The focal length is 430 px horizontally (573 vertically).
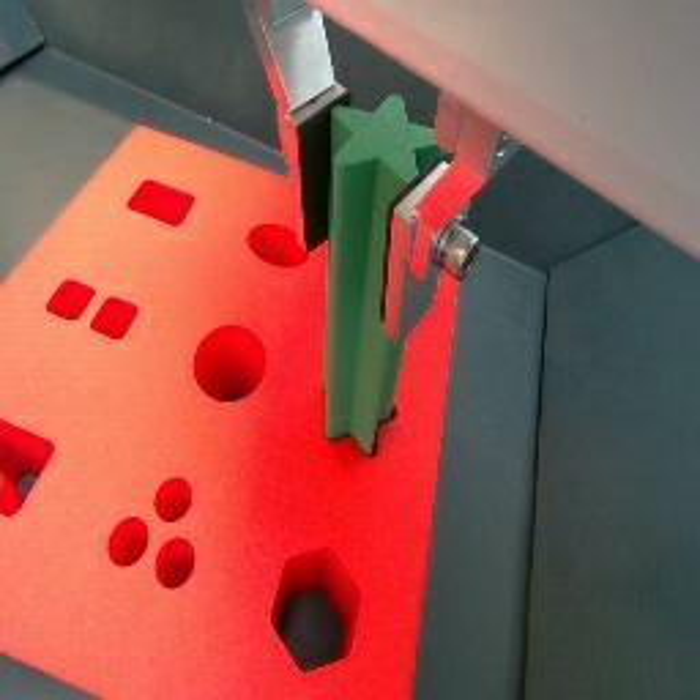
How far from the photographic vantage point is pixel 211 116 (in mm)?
378

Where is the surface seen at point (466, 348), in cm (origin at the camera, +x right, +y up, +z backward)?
(8.8, 0.1, -30.3)

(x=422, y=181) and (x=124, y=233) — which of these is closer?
(x=422, y=181)

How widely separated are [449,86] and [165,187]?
234mm

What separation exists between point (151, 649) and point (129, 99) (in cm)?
36.1

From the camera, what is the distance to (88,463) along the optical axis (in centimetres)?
17.5

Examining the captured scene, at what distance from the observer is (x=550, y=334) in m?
0.31

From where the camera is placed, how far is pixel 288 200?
27.2cm

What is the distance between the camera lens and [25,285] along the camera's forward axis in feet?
0.71

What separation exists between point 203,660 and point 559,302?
0.968ft

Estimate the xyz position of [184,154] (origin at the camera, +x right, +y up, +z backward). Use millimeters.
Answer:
(-103, 96, -277)

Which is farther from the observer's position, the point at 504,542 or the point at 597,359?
the point at 597,359

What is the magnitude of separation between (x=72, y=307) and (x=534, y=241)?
1.059 feet

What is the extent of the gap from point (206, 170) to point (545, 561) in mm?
265

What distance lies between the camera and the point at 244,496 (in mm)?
181

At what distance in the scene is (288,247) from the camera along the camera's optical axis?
268 millimetres

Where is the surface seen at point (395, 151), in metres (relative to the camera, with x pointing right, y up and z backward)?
(0.016, 0.044, -0.125)

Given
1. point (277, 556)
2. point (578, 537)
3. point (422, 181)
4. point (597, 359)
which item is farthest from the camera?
point (597, 359)

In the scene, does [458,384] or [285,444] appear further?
[458,384]

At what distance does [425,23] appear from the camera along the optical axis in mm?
70

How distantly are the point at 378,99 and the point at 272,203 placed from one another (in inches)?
4.82

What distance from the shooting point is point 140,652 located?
148mm

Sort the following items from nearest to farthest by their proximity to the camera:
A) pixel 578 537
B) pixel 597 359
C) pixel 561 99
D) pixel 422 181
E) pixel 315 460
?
pixel 561 99 < pixel 422 181 < pixel 315 460 < pixel 578 537 < pixel 597 359
